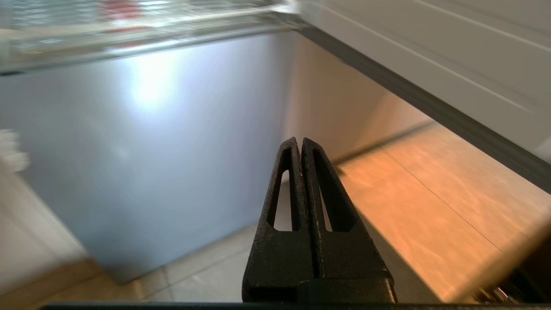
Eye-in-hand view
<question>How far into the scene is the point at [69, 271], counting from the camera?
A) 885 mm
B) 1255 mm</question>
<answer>A) 885 mm</answer>
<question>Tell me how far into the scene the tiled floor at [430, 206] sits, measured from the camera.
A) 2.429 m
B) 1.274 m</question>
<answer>B) 1.274 m</answer>
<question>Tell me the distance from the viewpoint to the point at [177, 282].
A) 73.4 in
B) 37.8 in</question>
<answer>B) 37.8 in</answer>
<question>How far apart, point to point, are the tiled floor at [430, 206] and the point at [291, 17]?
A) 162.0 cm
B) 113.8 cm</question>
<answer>B) 113.8 cm</answer>
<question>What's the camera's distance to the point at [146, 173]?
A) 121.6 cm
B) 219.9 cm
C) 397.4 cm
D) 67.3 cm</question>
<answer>D) 67.3 cm</answer>
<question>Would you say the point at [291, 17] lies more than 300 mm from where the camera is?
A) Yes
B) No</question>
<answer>A) Yes</answer>
